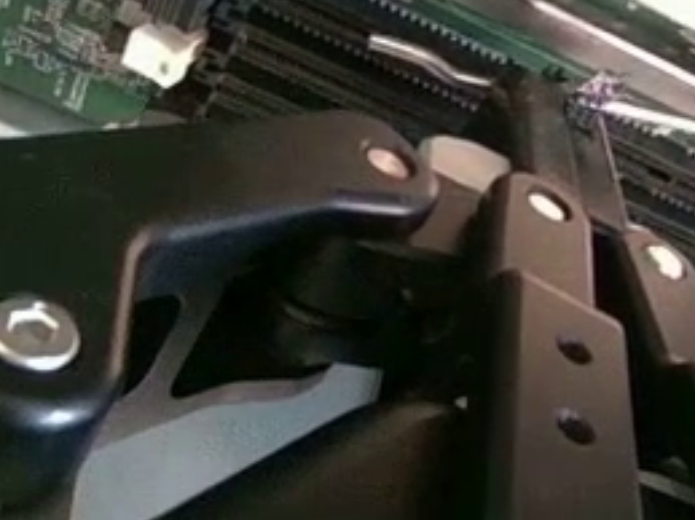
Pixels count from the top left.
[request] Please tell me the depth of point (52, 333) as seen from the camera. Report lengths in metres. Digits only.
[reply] 0.08
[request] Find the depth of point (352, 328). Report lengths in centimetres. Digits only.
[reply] 11
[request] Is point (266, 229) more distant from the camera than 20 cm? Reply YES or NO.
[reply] NO
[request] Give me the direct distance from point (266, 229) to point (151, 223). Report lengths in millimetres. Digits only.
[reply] 13
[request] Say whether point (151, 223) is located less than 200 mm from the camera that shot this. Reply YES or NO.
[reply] YES
